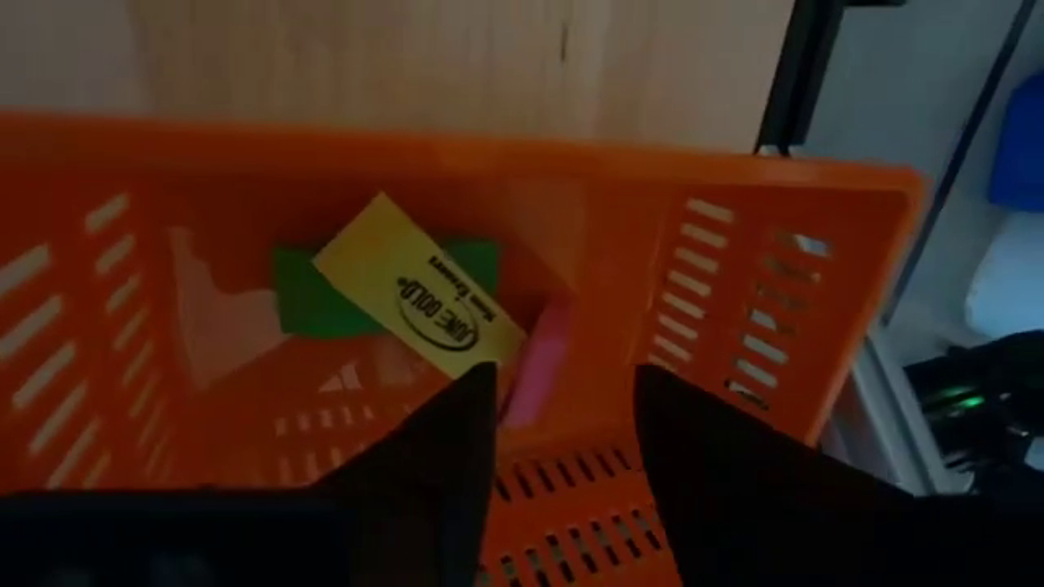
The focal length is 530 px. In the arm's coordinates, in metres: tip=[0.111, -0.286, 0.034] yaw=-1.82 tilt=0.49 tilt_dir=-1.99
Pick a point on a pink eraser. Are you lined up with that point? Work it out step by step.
Pink eraser: pixel (542, 361)
Going straight down, the gripper lands at: (504, 324)
Error right in the image ≈ 0.011 m
Error up in the image ≈ -0.014 m
Image right, in the arm's axes = (cos(yaw), sin(yaw)) = (cos(-1.82), sin(-1.82)) = (-0.247, -0.969)
Image up, in the arm's axes = (-sin(yaw), cos(yaw)) = (0.969, -0.247)
Move = error right · image right + error up · image up = 0.011 · (-0.247, -0.969) + (-0.014) · (0.969, -0.247) = (-0.016, -0.007) m
New position = tip + move = (0.111, -0.286) + (-0.016, -0.007) = (0.095, -0.293) m
Distance to move = √((-0.016)² + (-0.007)²) = 0.017 m
Lined up (within 0.02 m)? 0.017 < 0.02, so yes
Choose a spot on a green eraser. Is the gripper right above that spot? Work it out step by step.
Green eraser: pixel (317, 310)
Going straight down, the gripper lands at: (504, 324)
Error right in the image ≈ -0.044 m
Error up in the image ≈ 0.010 m
Image right, in the arm's axes = (cos(yaw), sin(yaw)) = (cos(-1.82), sin(-1.82)) = (-0.247, -0.969)
Image up, in the arm's axes = (-sin(yaw), cos(yaw)) = (0.969, -0.247)
Move = error right · image right + error up · image up = -0.044 · (-0.247, -0.969) + 0.010 · (0.969, -0.247) = (0.021, 0.040) m
New position = tip + move = (0.111, -0.286) + (0.021, 0.040) = (0.132, -0.246) m
Distance to move = √(0.021² + 0.040²) = 0.045 m
Lined up (within 0.02 m)? 0.045 ≥ 0.02, so no
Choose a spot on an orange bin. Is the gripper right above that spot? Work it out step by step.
Orange bin: pixel (720, 255)
Going straight down, the gripper lands at: (504, 324)
Error right in the image ≈ 0.055 m
Error up in the image ≈ 0.016 m
Image right, in the arm's axes = (cos(yaw), sin(yaw)) = (cos(-1.82), sin(-1.82)) = (-0.247, -0.969)
Image up, in the arm's axes = (-sin(yaw), cos(yaw)) = (0.969, -0.247)
Move = error right · image right + error up · image up = 0.055 · (-0.247, -0.969) + 0.016 · (0.969, -0.247) = (0.002, -0.057) m
New position = tip + move = (0.111, -0.286) + (0.002, -0.057) = (0.113, -0.343) m
Distance to move = √(0.002² + (-0.057)²) = 0.057 m
Lined up (within 0.02 m)? 0.057 ≥ 0.02, so no
